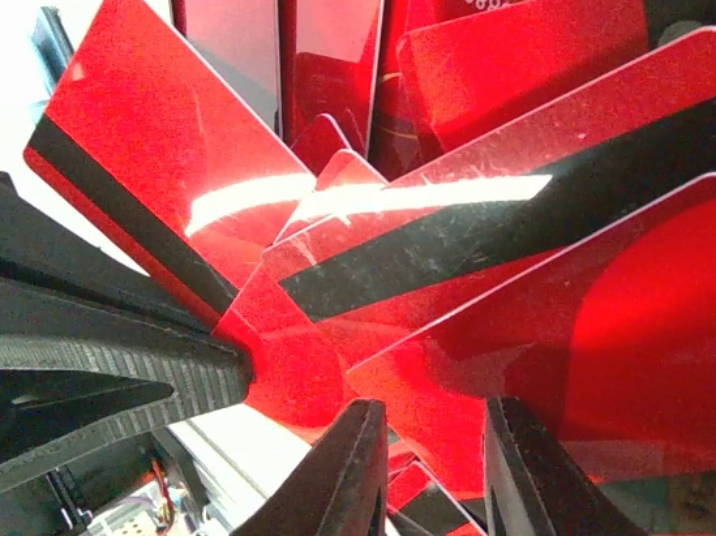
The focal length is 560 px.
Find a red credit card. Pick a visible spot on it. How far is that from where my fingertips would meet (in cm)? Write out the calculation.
Where the fingertips would meet: at (444, 427), depth ≈ 9.5 cm
Red credit card: at (151, 148), depth ≈ 10.9 cm
Forward = object depth − fingertip depth = 10.9 − 9.5 = 1.4 cm
Right of the fingertips ≈ -5.7 cm
Down from the fingertips ≈ -5.0 cm
Distance = √(forward² + right² + down²) = √(1.4² + (-5.7)² + (-5.0)²) = 7.7 cm
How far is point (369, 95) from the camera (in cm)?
9.9
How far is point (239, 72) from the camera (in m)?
0.129
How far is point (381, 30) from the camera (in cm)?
9.2
